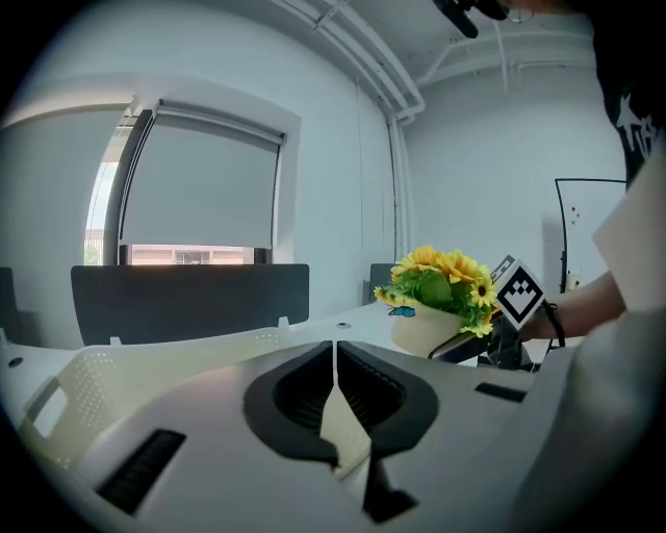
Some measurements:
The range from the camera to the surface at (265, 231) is 76.5 centimetres.
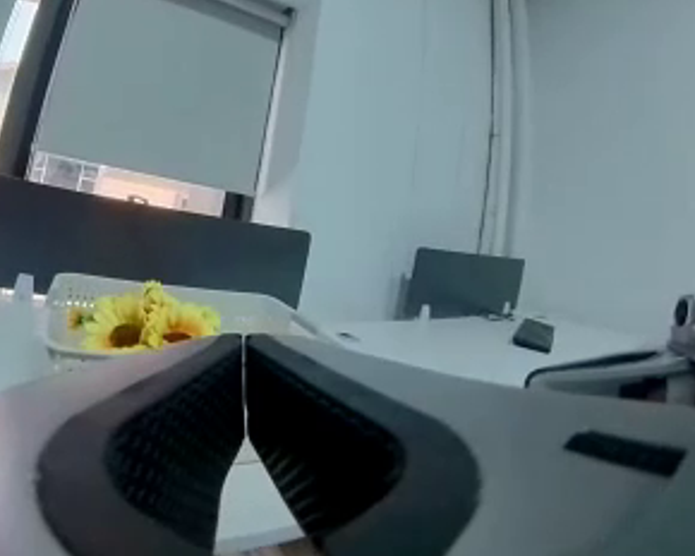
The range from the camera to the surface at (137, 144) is 84.8 centimetres.
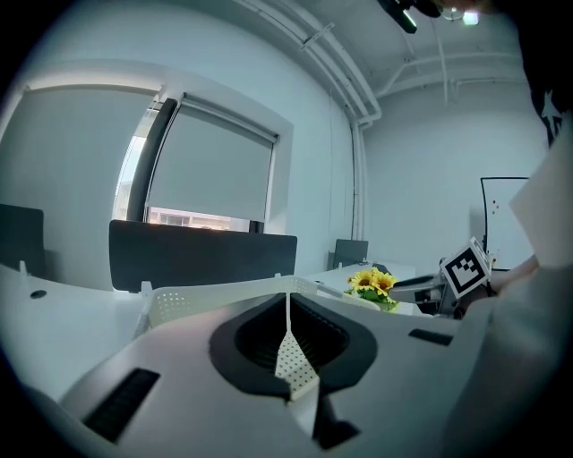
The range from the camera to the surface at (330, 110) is 118.9 centimetres.
